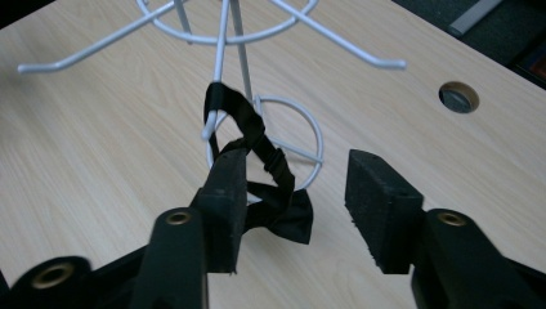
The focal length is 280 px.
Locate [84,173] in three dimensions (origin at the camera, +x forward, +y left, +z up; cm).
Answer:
(32.7, 22.1, -2.2)

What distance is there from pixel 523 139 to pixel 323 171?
0.795 ft

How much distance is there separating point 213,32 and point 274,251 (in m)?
0.317

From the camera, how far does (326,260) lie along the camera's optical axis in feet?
0.921

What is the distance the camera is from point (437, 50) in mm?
384

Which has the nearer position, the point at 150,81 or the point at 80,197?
the point at 80,197

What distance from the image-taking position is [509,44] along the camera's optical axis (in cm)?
115.0

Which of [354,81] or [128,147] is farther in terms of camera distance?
[354,81]

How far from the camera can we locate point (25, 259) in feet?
0.951

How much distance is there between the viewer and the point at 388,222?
0.073 metres

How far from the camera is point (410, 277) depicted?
0.273 meters

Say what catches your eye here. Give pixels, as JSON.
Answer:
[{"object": "bow tie", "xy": [271, 187]}]

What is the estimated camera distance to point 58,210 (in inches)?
12.18

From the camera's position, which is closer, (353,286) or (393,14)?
(353,286)

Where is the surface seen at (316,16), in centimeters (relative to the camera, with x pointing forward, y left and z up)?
(41.7, -6.5, 20.6)

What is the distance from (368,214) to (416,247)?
0.050ft

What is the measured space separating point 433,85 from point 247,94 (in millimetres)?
261

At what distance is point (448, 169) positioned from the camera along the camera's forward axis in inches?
12.47
